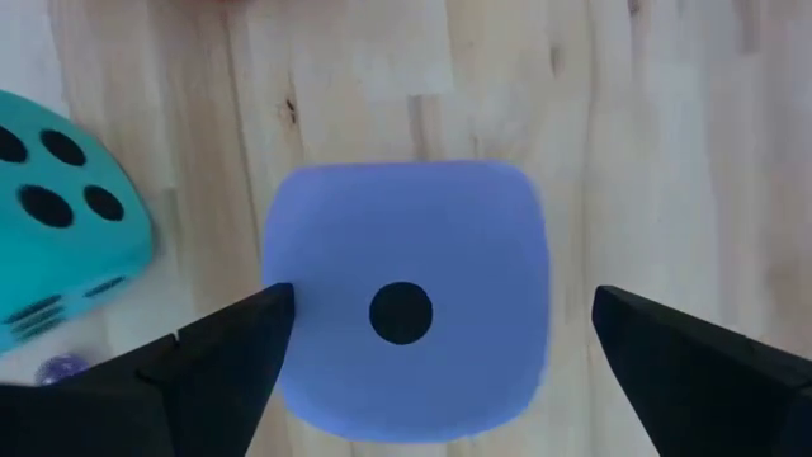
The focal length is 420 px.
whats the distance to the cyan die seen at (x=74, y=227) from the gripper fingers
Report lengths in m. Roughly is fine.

Measured from the fingertips, the cyan die seen at (x=74, y=227) is 0.13 meters away.

